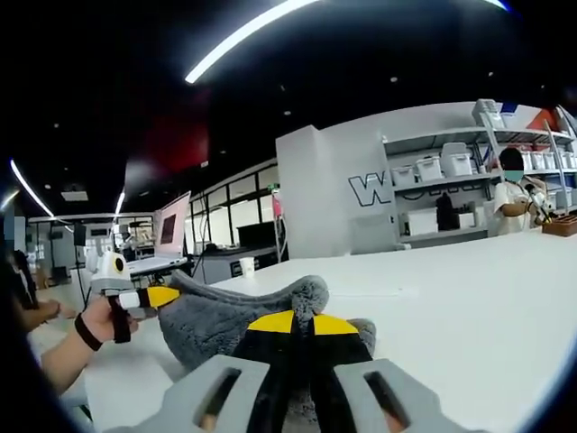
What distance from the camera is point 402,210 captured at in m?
2.37

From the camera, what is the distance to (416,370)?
14.0 centimetres

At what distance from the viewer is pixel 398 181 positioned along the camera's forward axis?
6.488 ft

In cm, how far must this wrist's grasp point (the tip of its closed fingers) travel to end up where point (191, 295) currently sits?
15.6

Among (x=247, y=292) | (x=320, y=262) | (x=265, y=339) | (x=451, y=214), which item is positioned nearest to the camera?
(x=265, y=339)

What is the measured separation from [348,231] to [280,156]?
64.32 inches

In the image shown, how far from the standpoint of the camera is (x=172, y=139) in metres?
0.56

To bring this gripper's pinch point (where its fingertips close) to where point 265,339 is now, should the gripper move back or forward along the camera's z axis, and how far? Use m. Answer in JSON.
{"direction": "back", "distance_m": 0.057}

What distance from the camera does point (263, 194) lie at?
403.7cm

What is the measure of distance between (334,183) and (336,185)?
0.132 feet

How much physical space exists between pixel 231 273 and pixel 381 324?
2.24 meters

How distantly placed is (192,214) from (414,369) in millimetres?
6154

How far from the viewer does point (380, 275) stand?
56.8 centimetres

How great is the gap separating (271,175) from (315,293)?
13.166 feet

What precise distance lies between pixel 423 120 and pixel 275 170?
298.8 cm

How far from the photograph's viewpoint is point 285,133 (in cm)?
301.8

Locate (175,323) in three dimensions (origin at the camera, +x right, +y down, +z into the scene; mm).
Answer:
(-137, 107, 155)

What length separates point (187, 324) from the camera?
0.501 ft

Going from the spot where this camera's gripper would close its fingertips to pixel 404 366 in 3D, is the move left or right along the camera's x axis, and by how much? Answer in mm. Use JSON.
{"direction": "right", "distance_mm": 112}

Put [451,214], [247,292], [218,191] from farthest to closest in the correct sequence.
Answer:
1. [218,191]
2. [451,214]
3. [247,292]

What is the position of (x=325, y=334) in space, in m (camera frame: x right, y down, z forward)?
(0.012, 0.052, 0.080)

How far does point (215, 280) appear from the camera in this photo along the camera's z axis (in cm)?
237.3

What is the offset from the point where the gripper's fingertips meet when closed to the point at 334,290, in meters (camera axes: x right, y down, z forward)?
(0.084, 0.127, 0.388)

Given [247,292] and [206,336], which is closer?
[206,336]

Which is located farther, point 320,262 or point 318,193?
point 318,193

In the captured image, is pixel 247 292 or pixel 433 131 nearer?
pixel 247 292

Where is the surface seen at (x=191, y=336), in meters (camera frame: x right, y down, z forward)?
(-0.108, 0.110, 0.143)
